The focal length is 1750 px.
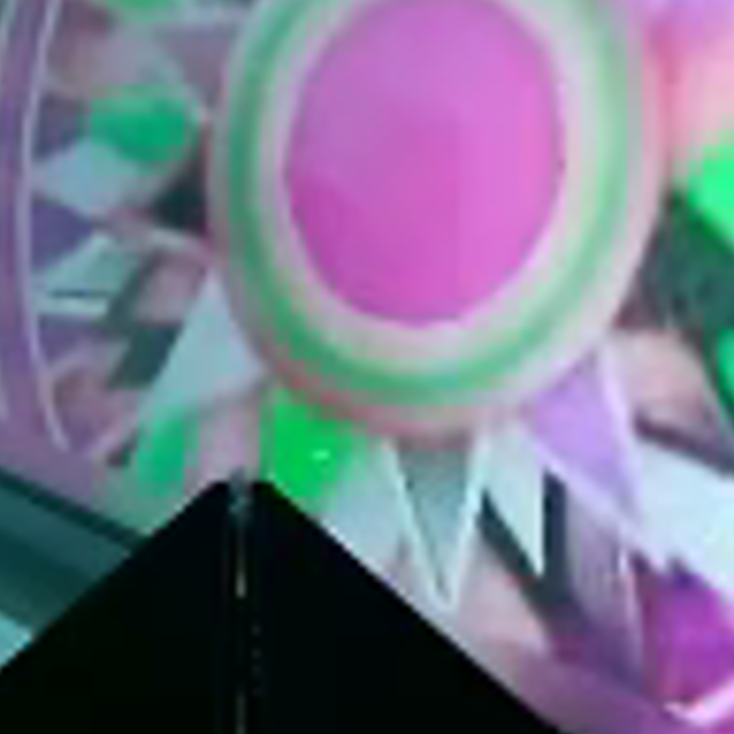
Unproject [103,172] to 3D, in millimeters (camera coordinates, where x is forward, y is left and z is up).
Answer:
(474, 72, 53)

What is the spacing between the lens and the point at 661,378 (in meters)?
0.367

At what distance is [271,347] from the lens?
1.422 feet

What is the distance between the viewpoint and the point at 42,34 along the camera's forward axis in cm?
49.3

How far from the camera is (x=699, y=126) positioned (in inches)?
14.31

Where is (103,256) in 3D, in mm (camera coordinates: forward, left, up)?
(473, 72, 30)

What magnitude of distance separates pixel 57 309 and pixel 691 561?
203 mm

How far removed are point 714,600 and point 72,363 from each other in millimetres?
199

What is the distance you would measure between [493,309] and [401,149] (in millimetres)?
47

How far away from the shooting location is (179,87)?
45.7 centimetres

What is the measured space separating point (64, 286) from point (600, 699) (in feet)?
0.639

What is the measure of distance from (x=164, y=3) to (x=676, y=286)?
172 millimetres

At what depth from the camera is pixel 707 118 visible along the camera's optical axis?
0.363 metres

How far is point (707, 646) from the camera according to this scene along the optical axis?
1.178 ft

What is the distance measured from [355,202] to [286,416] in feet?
0.182

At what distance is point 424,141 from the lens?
0.407 metres

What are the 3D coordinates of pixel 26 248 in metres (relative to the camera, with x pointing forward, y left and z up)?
(0.494, 0.097, 0.034)

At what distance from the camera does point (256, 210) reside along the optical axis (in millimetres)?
439
